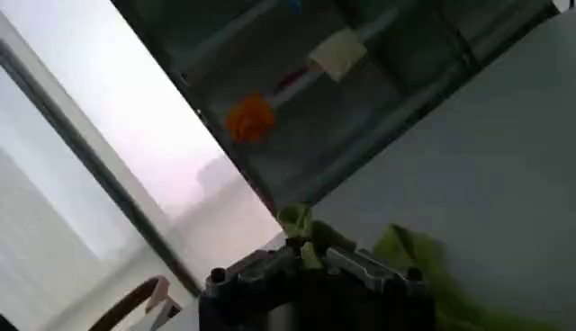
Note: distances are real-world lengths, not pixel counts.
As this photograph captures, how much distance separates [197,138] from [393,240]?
1554 millimetres

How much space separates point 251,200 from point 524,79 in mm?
1453

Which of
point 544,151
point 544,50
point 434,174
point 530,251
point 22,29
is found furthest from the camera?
point 22,29

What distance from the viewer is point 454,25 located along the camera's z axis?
3.747 ft

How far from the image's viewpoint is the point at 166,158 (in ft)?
5.65

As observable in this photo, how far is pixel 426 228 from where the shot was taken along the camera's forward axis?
0.31 metres

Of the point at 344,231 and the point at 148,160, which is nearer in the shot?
the point at 344,231

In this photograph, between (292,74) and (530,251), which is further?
(292,74)

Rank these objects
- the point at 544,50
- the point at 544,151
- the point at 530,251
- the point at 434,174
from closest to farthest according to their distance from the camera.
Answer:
the point at 530,251 → the point at 544,151 → the point at 434,174 → the point at 544,50

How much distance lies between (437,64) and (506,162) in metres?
1.47

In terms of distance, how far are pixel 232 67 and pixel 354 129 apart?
28.33 inches

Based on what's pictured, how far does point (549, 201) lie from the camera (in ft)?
0.78

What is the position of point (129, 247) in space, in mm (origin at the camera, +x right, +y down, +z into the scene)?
(-949, 467, 1753)

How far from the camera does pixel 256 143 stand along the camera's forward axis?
1559mm

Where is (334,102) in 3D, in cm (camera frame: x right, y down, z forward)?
(24.2, -35.9, 158.8)

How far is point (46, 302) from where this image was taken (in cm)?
172.4

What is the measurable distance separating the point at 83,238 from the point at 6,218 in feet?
1.38

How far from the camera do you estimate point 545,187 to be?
0.25 m

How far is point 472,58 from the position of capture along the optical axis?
45.98 inches

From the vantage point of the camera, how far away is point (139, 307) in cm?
170.8

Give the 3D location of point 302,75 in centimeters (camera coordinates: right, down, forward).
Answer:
(5.6, -38.1, 120.1)

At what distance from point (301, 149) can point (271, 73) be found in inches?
17.24

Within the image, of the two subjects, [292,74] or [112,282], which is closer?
[292,74]
